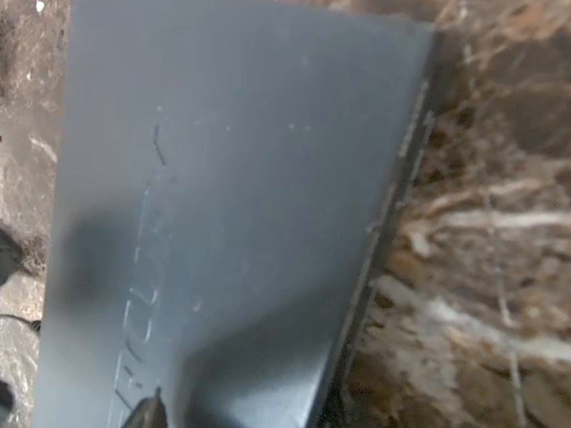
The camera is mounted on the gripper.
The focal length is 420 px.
So how far away from us is the spot at x=389, y=315 in this picture? Answer in cm.
Answer: Approximately 9.3 cm.
So how far away from us is the spot at x=192, y=163 in this picture? Answer in cm.
Answer: Approximately 8.7 cm.
So how far away from us is the spot at x=159, y=335 in this picture? Answer in cm.
Answer: Approximately 10.0 cm.
So how far away from us is the spot at x=342, y=340 in this picture? Answer in cm.
Answer: Approximately 7.5 cm.
So how far away from us is the spot at x=562, y=322 in this picture? Answer in cm.
Answer: Approximately 7.5 cm.
